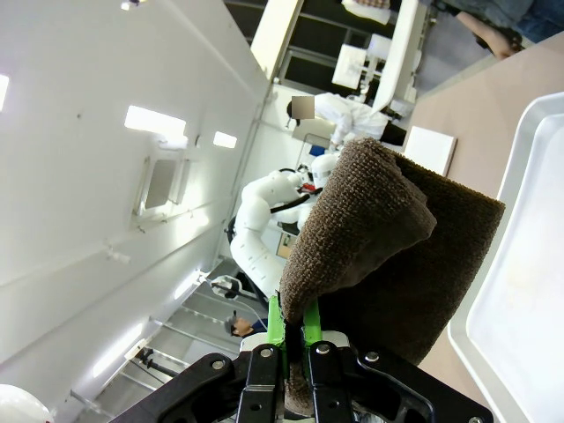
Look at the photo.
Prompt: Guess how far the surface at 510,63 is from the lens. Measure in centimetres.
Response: 42.7 centimeters

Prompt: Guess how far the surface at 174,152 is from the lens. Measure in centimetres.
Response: 324.2 centimeters

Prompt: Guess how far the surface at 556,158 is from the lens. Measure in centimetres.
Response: 28.7 centimeters

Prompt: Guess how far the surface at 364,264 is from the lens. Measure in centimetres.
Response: 12.3 centimeters

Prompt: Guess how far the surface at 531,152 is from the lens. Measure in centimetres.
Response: 34.1 centimeters

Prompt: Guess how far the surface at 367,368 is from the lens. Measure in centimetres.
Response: 9.2 centimeters

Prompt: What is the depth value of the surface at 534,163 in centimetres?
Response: 33.4 centimeters

